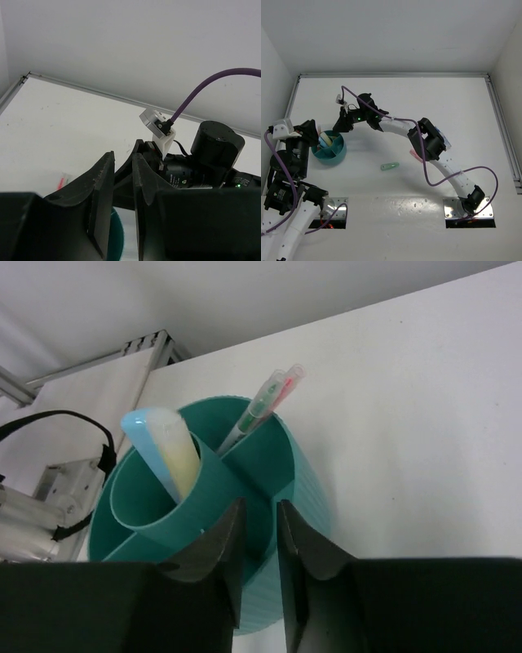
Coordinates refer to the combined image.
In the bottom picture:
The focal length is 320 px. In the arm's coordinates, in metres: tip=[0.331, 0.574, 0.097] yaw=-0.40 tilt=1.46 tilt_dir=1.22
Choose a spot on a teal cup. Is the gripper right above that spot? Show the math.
Teal cup: pixel (297, 481)
Going straight down, the gripper lands at: (320, 568)
Gap right in the image ≈ 0.015 m (measured parallel to the ground, though from here the point appears left of the landing spot)
Gap up in the image ≈ 0.017 m
Image right, in the arm's axes = (cos(yaw), sin(yaw)) = (cos(-0.40), sin(-0.40)) = (0.921, -0.389)
Image up, in the arm's axes = (-sin(yaw), cos(yaw)) = (0.389, 0.921)
Move = gap right × image right + gap up × image up = 0.015 × (0.921, -0.389) + 0.017 × (0.389, 0.921) = (0.020, 0.010) m
Goal = tip + move = (0.331, 0.574) + (0.020, 0.010) = (0.351, 0.584) m
Distance to move = √(0.020² + 0.010²) = 0.022 m
Lined up (within 0.02 m)? 0.022 ≥ 0.02, so no
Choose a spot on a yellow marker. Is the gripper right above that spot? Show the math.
Yellow marker: pixel (181, 456)
Going straight down, the gripper lands at: (320, 568)
Gap right in the image ≈ -0.043 m
Gap up in the image ≈ 0.034 m
Image right, in the arm's axes = (cos(yaw), sin(yaw)) = (cos(-0.40), sin(-0.40)) = (0.921, -0.389)
Image up, in the arm's axes = (-sin(yaw), cos(yaw)) = (0.389, 0.921)
Move = gap right × image right + gap up × image up = -0.043 × (0.921, -0.389) + 0.034 × (0.389, 0.921) = (-0.026, 0.048) m
Goal = tip + move = (0.331, 0.574) + (-0.026, 0.048) = (0.305, 0.622) m
Distance to move = √((-0.026)² + 0.048²) = 0.055 m
Lined up (within 0.02 m)? 0.055 ≥ 0.02, so no
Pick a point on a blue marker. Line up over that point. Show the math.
Blue marker: pixel (140, 429)
Going straight down, the gripper lands at: (320, 568)
Gap right in the image ≈ -0.056 m
Gap up in the image ≈ 0.042 m
Image right, in the arm's axes = (cos(yaw), sin(yaw)) = (cos(-0.40), sin(-0.40)) = (0.921, -0.389)
Image up, in the arm's axes = (-sin(yaw), cos(yaw)) = (0.389, 0.921)
Move = gap right × image right + gap up × image up = -0.056 × (0.921, -0.389) + 0.042 × (0.389, 0.921) = (-0.035, 0.060) m
Goal = tip + move = (0.331, 0.574) + (-0.035, 0.060) = (0.296, 0.634) m
Distance to move = √((-0.035)² + 0.060²) = 0.069 m
Lined up already (within 0.02 m)? 0.069 ≥ 0.02, so no
